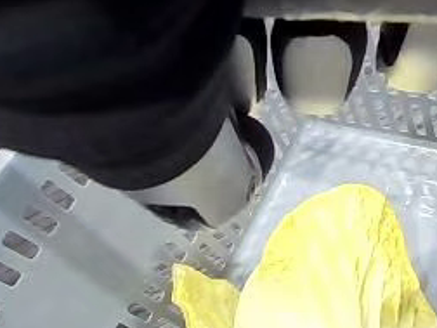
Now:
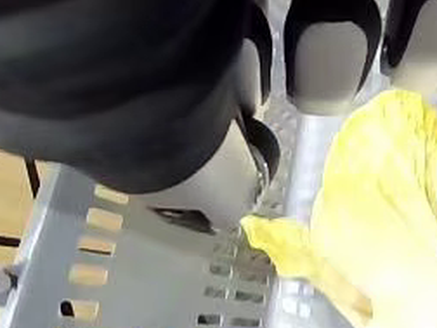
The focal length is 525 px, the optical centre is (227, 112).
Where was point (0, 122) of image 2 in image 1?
on the gripper
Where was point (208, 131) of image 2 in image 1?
on the gripper
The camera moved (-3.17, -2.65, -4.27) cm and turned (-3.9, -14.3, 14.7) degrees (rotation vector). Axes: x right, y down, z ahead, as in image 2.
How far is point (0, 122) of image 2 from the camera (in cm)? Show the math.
In image 1: it moves with the camera, so can't triangulate
Estimated depth ≈ 7.2 cm
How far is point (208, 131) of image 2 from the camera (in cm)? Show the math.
In image 1: it moves with the camera, so can't triangulate
Estimated depth ≈ 8.4 cm
